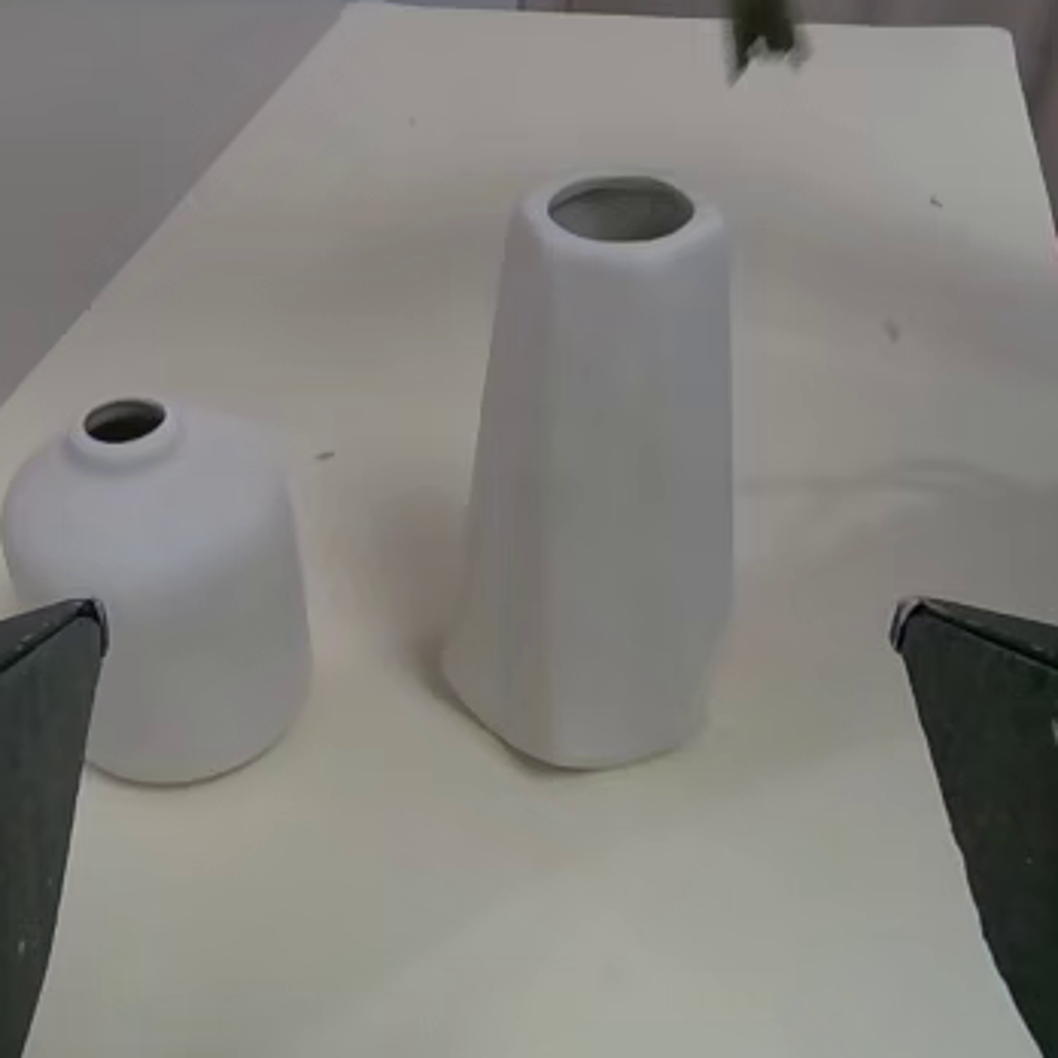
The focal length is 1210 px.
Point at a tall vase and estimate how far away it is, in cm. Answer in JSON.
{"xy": [603, 478], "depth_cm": 26.0}
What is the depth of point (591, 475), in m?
0.259
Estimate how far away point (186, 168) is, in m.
0.574
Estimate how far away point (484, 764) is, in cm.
30.9
